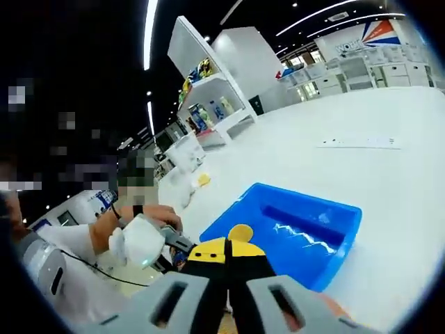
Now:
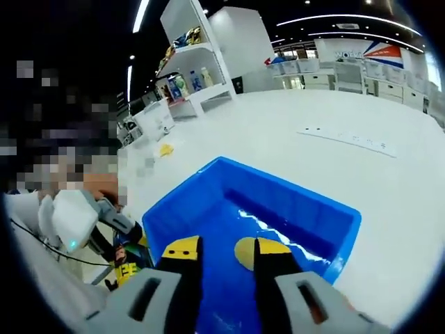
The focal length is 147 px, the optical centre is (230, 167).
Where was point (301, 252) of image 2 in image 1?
[324, 248]
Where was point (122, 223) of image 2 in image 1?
[183, 243]
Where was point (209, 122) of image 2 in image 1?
[238, 149]
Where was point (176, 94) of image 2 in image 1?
[201, 125]
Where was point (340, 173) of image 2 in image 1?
[355, 178]
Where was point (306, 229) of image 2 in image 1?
[328, 228]
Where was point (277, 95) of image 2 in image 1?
[294, 111]
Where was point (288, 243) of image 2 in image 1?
[312, 242]
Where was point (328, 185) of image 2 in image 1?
[345, 190]
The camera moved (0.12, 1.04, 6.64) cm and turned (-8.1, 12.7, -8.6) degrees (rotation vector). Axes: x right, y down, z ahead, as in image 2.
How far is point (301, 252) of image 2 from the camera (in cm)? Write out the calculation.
Same point in image 1: (324, 248)
Lens distortion: too large to triangulate
Depth by eye ≈ 14.3 cm
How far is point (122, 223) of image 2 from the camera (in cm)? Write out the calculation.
Same point in image 1: (183, 243)
Lens distortion: too large to triangulate
Depth by eye ≈ 16.0 cm
